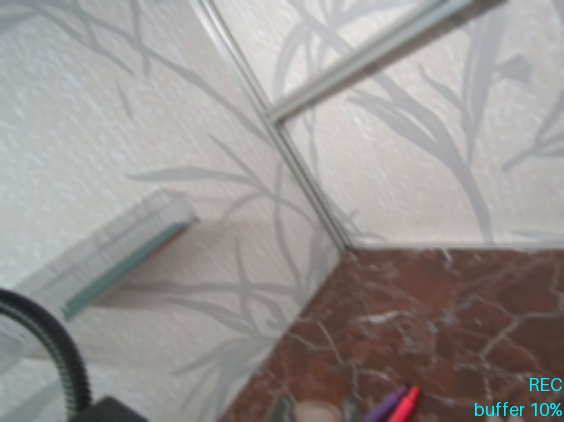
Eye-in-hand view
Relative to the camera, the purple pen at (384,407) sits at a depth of 40.4 cm.
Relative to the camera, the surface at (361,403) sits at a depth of 44.3 cm.
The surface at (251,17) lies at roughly 67.2 cm from the camera.
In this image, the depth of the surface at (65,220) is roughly 57.4 cm.
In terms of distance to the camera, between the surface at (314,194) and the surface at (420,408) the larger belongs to the surface at (314,194).
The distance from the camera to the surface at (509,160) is 47.1 cm.
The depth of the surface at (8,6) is 56.5 cm.
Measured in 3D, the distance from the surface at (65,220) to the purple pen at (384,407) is 59.0 cm.
